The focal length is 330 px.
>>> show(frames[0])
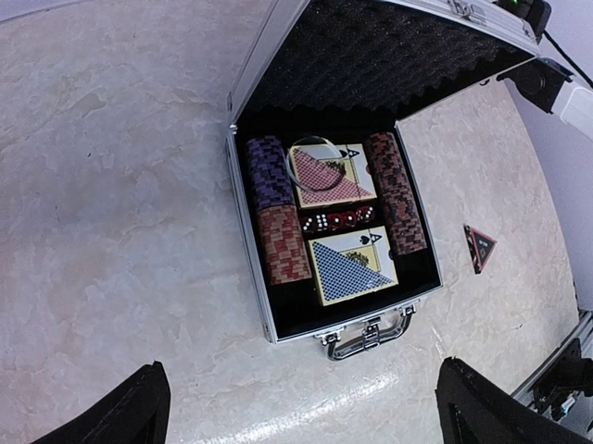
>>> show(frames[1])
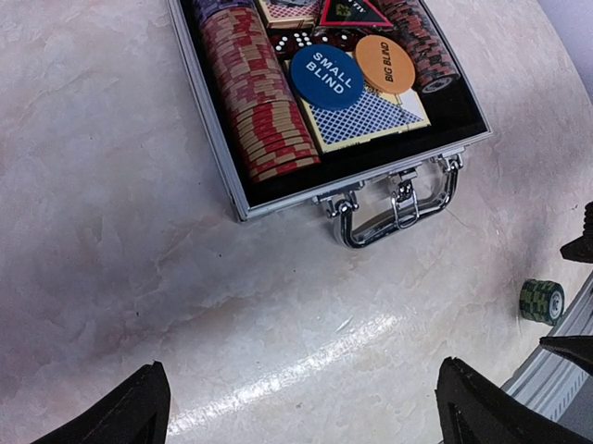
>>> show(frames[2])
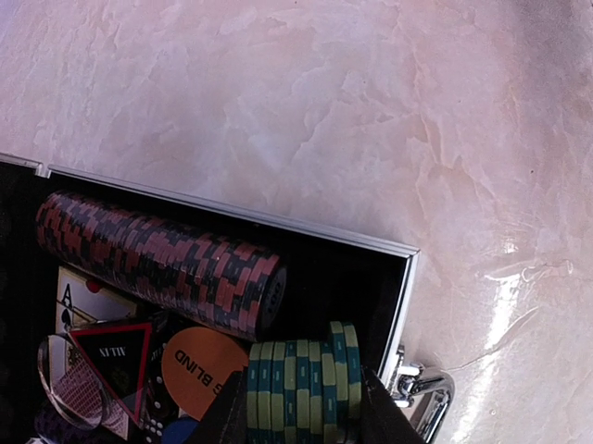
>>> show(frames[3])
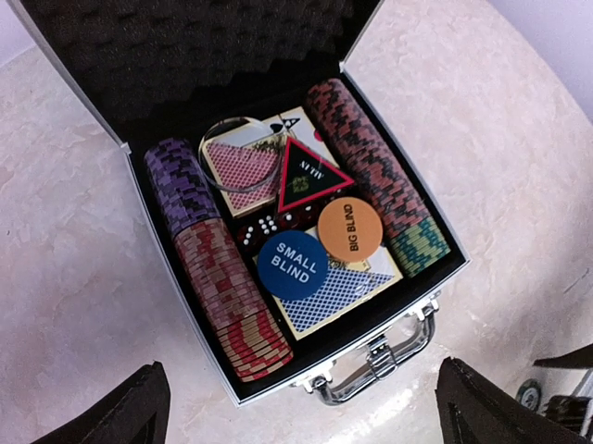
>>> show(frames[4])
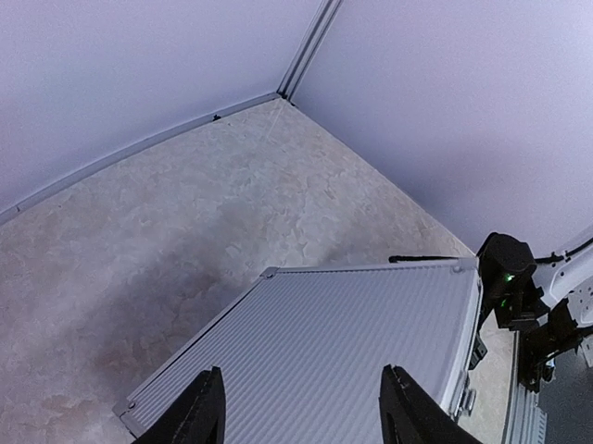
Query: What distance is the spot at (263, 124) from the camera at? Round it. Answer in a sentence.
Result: The spot at (263, 124) sits about 0.60 metres away.
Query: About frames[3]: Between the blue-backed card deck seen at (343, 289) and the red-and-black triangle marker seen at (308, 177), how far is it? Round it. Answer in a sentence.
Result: I'd say 0.08 metres.
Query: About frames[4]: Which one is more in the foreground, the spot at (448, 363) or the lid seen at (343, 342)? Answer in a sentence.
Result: The spot at (448, 363) is closer.
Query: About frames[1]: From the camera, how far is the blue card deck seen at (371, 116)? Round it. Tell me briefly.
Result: 0.20 metres or so.
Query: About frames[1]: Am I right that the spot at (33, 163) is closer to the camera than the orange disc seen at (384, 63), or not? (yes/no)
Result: Yes
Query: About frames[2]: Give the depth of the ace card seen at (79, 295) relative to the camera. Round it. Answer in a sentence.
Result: It's about 0.15 metres away.
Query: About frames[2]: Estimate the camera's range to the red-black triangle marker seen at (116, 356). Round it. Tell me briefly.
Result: Close to 0.13 metres.
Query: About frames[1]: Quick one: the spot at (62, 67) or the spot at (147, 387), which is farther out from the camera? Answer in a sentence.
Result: The spot at (62, 67) is further.
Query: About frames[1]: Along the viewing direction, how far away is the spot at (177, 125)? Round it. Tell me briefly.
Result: Around 0.19 metres.
